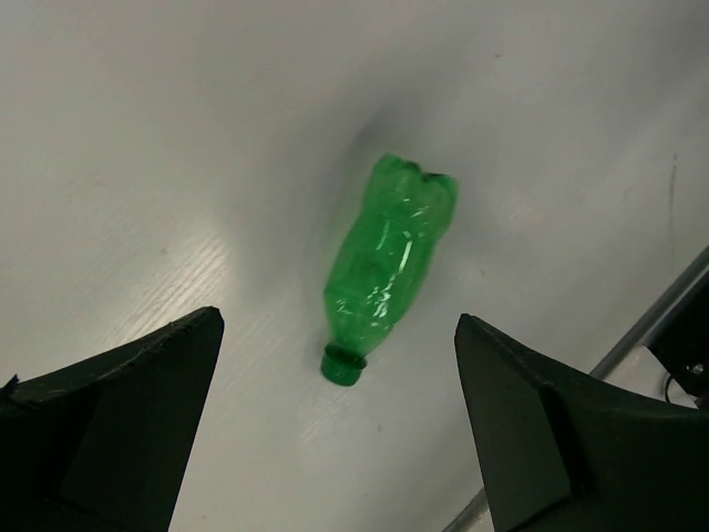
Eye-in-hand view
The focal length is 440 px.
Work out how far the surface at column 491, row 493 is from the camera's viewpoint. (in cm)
Close to 11.0 centimeters.

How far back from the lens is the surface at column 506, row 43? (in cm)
The depth is 31.2 centimeters.

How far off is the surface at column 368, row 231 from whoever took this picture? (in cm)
Looks like 26.9 centimeters.

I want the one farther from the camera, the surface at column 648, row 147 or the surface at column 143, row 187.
the surface at column 648, row 147

